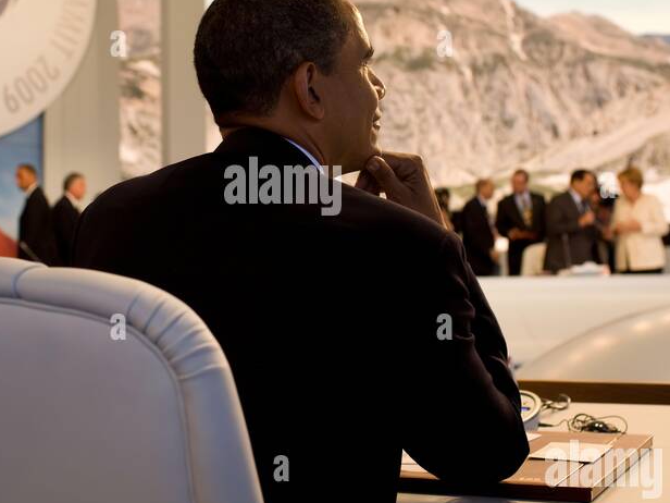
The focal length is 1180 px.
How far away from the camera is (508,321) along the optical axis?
13.2 ft

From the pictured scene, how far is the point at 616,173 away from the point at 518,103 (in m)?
1.25

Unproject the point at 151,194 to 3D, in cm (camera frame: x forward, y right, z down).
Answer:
(109, -17, -5)

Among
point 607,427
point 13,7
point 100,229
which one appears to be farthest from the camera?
point 13,7

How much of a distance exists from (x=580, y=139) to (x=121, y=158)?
4.83 meters

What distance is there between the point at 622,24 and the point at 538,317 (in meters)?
9.02

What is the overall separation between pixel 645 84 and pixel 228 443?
12.3 m

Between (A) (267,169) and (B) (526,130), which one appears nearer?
(A) (267,169)

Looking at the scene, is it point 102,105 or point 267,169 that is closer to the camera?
point 267,169

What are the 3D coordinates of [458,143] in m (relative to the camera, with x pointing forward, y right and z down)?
(12.52, 1.30, -1.14)

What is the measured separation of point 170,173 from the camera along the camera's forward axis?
44.0 inches

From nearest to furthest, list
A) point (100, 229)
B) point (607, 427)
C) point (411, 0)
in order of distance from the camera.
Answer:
point (100, 229) → point (607, 427) → point (411, 0)

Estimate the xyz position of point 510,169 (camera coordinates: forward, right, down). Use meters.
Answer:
(12.58, 1.85, -0.87)

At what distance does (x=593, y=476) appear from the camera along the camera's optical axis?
1202mm

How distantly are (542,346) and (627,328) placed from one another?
1.31 metres

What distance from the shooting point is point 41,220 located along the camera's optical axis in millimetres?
8815

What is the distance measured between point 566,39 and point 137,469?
12151mm

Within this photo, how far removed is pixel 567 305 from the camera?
3.98 m

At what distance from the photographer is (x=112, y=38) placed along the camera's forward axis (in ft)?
32.5

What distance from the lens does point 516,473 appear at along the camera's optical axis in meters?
1.22

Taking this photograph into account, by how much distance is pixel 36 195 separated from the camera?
8811 mm

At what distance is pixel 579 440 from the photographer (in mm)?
1398

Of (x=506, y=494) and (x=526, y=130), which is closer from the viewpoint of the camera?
(x=506, y=494)
